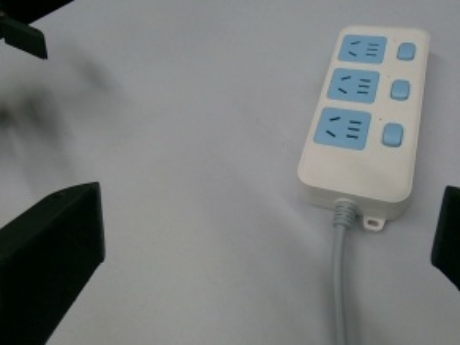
Would the power strip turn out narrow enough for fingers spreading to 10cm? Answer yes or no. yes
Does the power strip need moving right or left to be centred horizontally in the frame? left
Could you work out how the power strip at (x=359, y=152) must move to reach the blue switch button at (x=391, y=140), in terms of the camera's left/right, up/down and forward/back? right: 1.9cm, up: 0.8cm and back: 0.2cm
